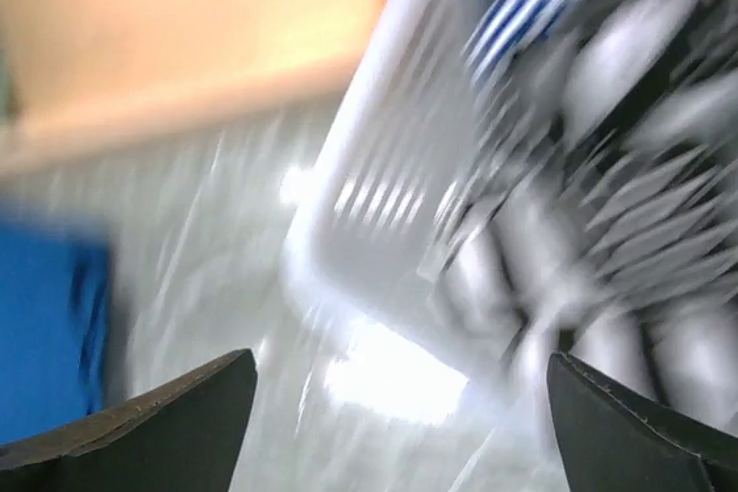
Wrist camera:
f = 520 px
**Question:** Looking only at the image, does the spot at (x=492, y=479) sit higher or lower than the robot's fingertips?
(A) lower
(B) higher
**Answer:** A

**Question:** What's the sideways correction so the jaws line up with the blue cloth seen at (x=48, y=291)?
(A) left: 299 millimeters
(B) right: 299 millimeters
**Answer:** A

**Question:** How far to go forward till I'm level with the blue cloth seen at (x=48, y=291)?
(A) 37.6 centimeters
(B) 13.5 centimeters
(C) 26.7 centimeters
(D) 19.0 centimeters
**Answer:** D

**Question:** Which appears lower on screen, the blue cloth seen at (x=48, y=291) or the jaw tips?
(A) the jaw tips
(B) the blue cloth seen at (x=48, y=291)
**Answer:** A

